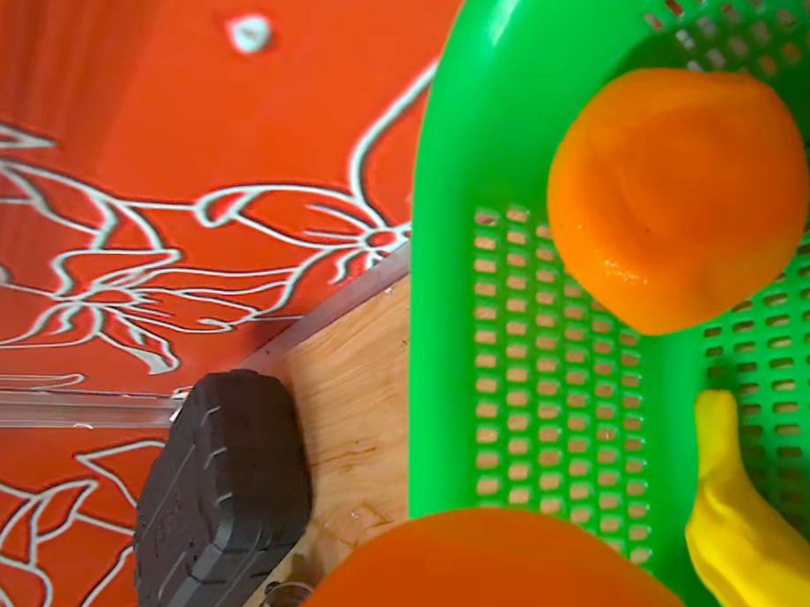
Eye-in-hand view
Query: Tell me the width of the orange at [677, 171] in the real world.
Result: 71 millimetres
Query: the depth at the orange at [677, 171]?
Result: 160 millimetres
